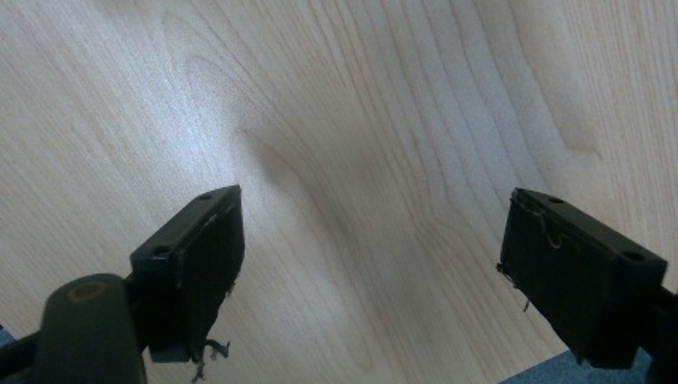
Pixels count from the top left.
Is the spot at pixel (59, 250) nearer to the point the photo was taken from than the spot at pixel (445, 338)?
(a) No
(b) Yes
b

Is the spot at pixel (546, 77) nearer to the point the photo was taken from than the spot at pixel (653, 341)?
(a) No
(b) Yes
a

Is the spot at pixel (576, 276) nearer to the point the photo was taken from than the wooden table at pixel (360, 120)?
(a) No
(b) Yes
b

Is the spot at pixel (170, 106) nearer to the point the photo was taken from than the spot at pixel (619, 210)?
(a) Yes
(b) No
a

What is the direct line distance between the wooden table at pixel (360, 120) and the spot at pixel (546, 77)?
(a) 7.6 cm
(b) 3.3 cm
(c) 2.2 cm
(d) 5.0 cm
a

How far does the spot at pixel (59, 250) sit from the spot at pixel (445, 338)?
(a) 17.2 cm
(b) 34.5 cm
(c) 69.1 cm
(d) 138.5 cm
a

